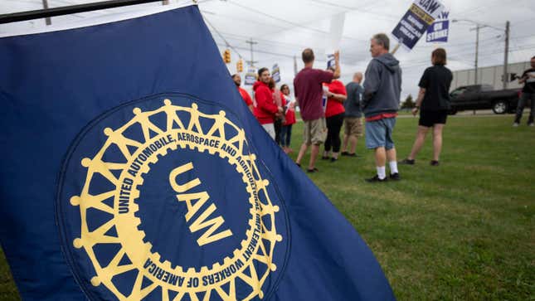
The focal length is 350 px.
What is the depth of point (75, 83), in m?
1.911
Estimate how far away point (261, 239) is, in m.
2.114
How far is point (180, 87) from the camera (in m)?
2.099
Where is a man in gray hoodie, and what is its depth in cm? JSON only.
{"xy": [381, 106], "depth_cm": 453.8}
